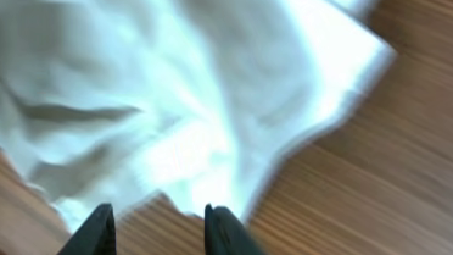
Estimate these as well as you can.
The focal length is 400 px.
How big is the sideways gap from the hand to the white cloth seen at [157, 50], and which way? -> Estimate: 0.006 metres to the left.
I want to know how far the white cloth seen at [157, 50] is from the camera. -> Looks like 0.190 metres.
